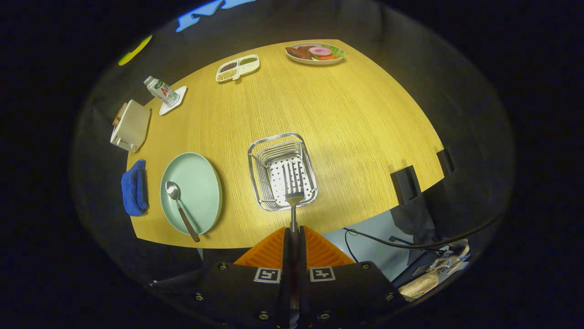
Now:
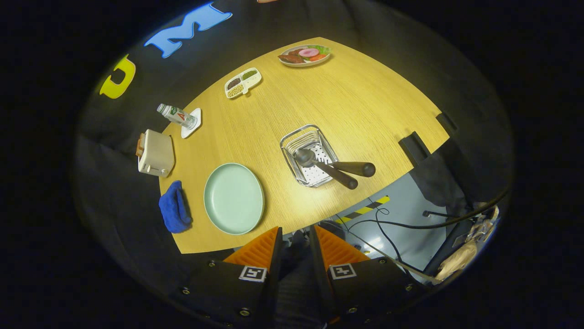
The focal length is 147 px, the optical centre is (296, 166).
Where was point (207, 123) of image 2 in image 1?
[187, 103]
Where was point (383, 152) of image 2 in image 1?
[370, 182]
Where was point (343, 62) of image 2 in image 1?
[354, 69]
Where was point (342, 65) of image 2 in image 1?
[352, 72]
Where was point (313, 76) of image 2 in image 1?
[316, 76]
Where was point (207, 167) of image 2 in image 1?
[172, 153]
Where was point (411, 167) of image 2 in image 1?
[396, 204]
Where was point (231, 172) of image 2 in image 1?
[192, 163]
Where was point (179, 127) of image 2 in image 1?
[161, 103]
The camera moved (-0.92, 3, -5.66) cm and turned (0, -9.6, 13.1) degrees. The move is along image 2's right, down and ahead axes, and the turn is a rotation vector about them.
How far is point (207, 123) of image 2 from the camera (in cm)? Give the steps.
Match in image 1: (187, 103)
Lens distortion: too large to triangulate
Depth by eye ≈ 45.9 cm
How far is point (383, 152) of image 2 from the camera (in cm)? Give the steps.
Match in image 1: (370, 182)
Lens distortion: too large to triangulate
Depth by eye ≈ 28.5 cm
